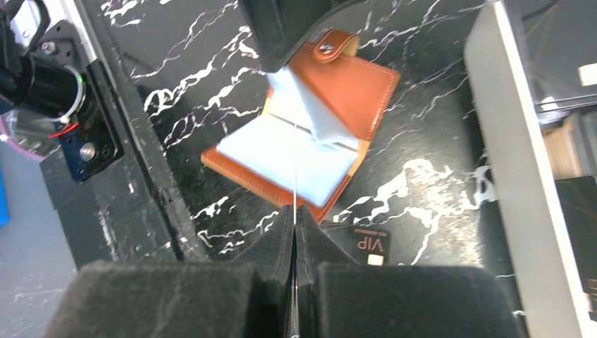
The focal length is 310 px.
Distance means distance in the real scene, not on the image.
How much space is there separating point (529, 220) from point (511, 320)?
187 millimetres

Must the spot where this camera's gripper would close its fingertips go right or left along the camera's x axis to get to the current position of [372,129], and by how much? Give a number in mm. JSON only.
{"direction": "right", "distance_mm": 59}

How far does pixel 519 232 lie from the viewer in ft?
0.64

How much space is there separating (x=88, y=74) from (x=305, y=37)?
290 millimetres

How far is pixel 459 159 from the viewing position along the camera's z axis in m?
0.24

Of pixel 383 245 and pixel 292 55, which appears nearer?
pixel 292 55

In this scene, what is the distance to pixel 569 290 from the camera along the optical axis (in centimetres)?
14.8

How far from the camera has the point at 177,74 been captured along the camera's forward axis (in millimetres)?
322

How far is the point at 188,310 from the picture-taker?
0.03m

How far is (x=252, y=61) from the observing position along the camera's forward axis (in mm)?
298

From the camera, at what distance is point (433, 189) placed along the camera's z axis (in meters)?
0.24

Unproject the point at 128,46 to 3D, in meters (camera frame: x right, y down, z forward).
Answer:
(-0.195, -0.144, 0.345)

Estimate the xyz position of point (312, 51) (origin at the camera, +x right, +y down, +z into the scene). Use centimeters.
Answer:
(1.0, -9.6, 24.2)

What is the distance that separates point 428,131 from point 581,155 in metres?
0.10

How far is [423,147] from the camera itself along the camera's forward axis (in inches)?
9.74

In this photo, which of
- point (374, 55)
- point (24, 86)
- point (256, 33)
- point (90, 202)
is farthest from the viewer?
point (90, 202)

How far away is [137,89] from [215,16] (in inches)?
4.61

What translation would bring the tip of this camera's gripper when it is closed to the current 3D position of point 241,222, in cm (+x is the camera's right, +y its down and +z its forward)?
(-5.2, 2.8, 13.6)

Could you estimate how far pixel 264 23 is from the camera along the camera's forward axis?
0.670 feet

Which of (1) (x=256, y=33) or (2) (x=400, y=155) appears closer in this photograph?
(1) (x=256, y=33)

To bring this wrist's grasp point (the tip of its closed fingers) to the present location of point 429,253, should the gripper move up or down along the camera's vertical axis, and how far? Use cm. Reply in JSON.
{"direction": "down", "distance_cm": 4.5}

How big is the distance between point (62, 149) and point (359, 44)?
0.35 m

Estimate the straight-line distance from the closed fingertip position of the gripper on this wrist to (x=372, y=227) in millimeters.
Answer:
124

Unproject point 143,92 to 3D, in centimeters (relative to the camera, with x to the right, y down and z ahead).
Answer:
(-17.1, -8.7, 33.2)

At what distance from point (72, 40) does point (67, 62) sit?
28 millimetres

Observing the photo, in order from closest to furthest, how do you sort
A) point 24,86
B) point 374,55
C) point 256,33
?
1. point 256,33
2. point 374,55
3. point 24,86

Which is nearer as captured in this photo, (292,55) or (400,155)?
(292,55)
